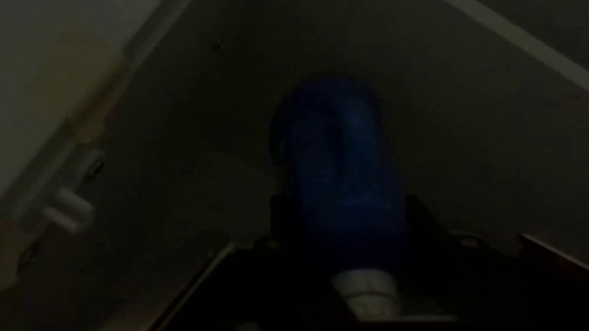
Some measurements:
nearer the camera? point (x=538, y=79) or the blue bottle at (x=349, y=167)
The blue bottle at (x=349, y=167)
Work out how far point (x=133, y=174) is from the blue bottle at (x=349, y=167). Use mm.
About 102 millimeters
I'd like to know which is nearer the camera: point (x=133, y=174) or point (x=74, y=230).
Point (x=74, y=230)
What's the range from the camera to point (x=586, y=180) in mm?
About 206 millimeters
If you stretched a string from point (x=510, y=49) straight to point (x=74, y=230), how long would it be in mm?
About 168 millimeters
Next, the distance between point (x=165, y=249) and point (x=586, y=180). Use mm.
About 293 millimeters
